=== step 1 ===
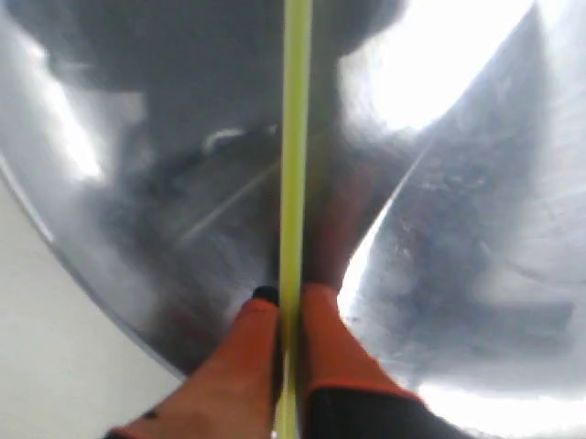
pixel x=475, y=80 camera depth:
9.9 cm.
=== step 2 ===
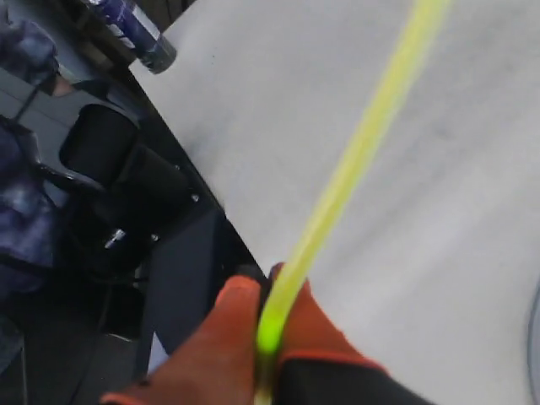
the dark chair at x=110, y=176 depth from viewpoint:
45.4 cm.
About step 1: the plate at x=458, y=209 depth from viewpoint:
11.2 cm.
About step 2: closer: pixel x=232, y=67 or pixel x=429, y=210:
Pixel x=429, y=210.
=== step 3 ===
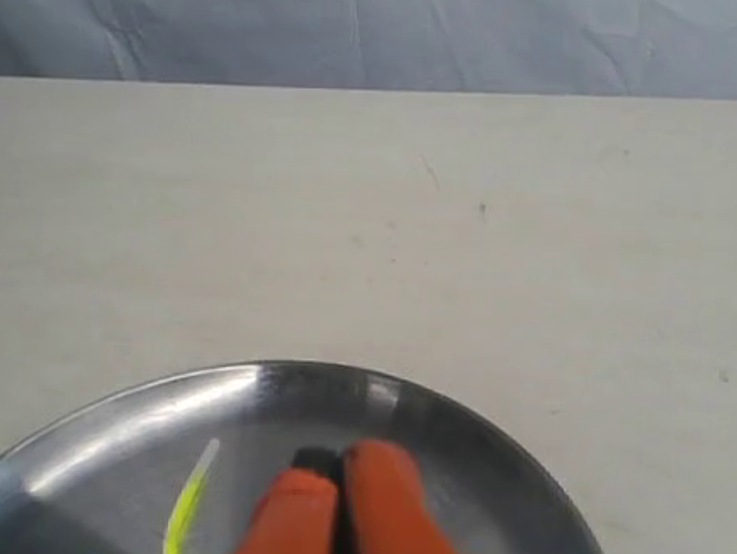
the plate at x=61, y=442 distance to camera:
35.5 cm.
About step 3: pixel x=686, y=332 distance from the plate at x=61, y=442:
29.2 cm.
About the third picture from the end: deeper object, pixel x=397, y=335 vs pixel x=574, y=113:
Pixel x=397, y=335.
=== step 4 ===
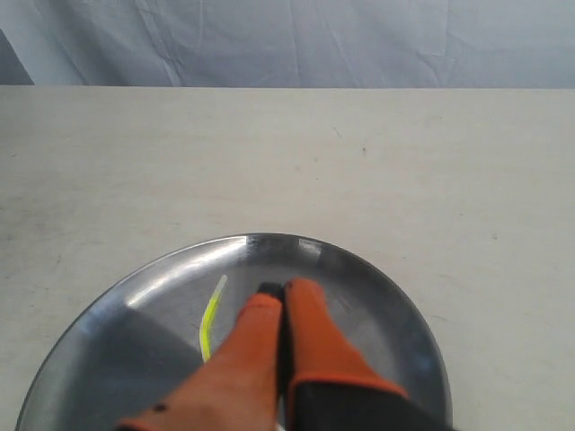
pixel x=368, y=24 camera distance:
72.0 cm.
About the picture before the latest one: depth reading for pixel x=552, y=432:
36.1 cm.
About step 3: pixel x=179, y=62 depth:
88.9 cm.
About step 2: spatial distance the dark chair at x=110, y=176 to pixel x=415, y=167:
32.0 cm.
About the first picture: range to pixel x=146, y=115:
11.2 cm.
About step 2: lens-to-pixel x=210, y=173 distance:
57.4 cm.
